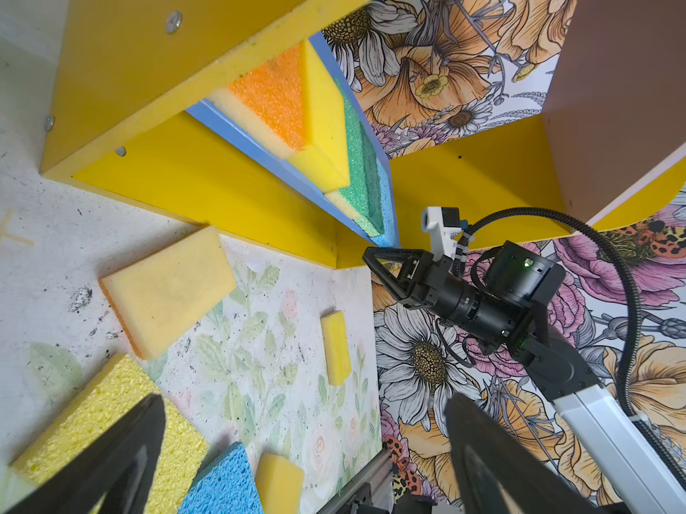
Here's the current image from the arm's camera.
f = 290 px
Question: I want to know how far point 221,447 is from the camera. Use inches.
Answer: roughly 11.5 in

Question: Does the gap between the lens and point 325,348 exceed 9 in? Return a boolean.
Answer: true

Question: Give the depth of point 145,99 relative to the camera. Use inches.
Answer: roughly 5.1 in

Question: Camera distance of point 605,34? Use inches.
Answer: roughly 11.9 in

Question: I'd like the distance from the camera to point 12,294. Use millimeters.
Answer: roughly 154 mm

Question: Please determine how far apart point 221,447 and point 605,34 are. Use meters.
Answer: roughly 0.534 m

